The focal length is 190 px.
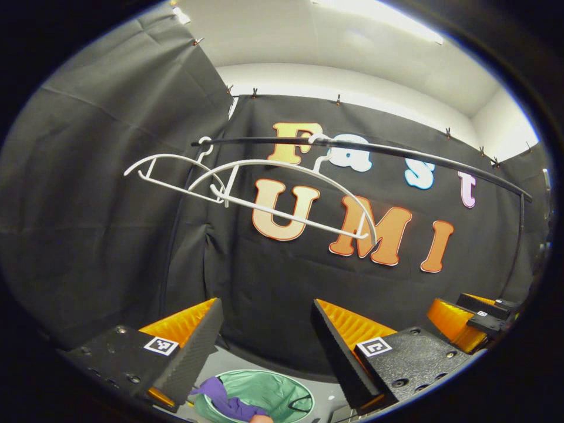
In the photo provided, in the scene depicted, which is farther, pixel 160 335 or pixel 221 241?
pixel 221 241

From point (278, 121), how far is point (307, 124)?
0.602ft

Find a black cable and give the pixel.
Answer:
[301,404]

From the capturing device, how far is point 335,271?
2.357 ft

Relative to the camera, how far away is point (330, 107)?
93.7cm

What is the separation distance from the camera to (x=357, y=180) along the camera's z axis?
2.609ft

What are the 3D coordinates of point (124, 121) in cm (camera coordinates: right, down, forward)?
(-50.5, -34.0, 37.8)

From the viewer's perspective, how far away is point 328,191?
81.3cm

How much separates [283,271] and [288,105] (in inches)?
42.50

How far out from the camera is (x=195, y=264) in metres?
0.822

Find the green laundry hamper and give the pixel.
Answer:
(271, 394)

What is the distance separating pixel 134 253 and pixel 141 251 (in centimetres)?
3.7

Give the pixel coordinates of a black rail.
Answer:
(395, 151)

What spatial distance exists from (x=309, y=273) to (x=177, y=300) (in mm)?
635

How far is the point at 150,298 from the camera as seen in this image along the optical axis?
0.555m

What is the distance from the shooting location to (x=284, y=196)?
34.43 inches

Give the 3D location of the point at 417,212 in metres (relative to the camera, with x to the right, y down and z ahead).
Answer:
(0.612, 0.002, 0.686)

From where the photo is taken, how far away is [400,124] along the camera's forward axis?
0.806 m

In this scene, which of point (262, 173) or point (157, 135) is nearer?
point (157, 135)

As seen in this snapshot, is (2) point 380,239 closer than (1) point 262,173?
Yes

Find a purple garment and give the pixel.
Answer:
[223, 403]
